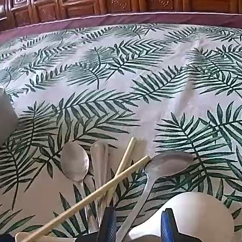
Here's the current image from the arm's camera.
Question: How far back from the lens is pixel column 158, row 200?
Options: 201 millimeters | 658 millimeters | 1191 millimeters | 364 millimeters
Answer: 201 millimeters

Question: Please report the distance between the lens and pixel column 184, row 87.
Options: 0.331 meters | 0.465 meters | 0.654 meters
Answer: 0.331 meters

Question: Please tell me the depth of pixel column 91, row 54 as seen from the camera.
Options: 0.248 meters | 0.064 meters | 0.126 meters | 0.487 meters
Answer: 0.487 meters

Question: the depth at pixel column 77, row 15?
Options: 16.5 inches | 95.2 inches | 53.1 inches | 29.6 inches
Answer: 53.1 inches

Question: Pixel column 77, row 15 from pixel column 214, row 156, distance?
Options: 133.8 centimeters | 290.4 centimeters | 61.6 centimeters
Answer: 133.8 centimeters

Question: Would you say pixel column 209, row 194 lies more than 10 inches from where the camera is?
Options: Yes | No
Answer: No

